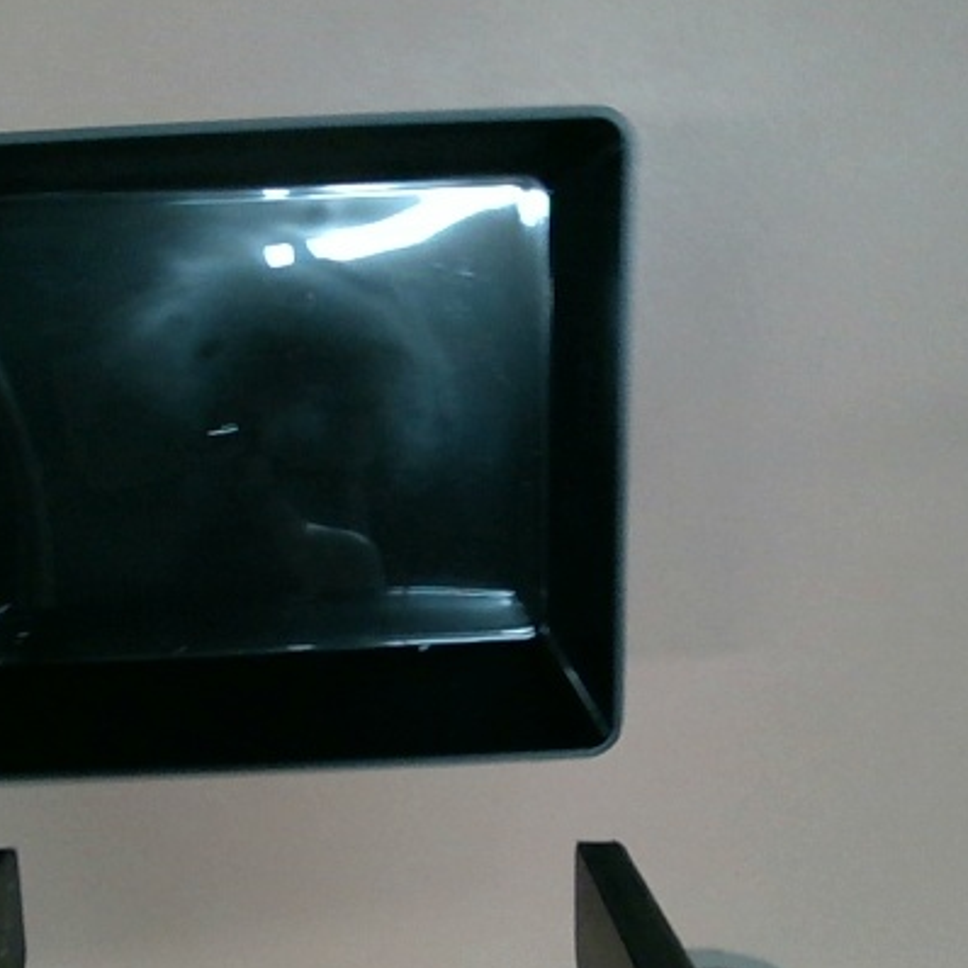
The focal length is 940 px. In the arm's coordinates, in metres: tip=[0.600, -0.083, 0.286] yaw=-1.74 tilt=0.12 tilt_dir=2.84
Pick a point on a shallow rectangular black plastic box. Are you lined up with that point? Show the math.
Shallow rectangular black plastic box: pixel (195, 448)
Where the gripper would land: (342, 498)
Gap right in the picture ≈ -0.069 m
Gap up in the picture ≈ 0.026 m
Picture right, in the arm's axes = (cos(yaw), sin(yaw)) = (cos(-1.74), sin(-1.74)) = (-0.168, -0.986)
Picture up, in the arm's axes = (-sin(yaw), cos(yaw)) = (0.986, -0.168)
Move = gap right * picture right + gap up * picture up = -0.069 * (-0.168, -0.986) + 0.026 * (0.986, -0.168) = (0.037, 0.064) m
New position = tip + move = (0.600, -0.083) + (0.037, 0.064) = (0.637, -0.019) m
Length of the move = sqrt(0.037^2 + 0.064^2) = 0.074 m
Lined up (within 0.02 m)? 0.074 >= 0.02, so no
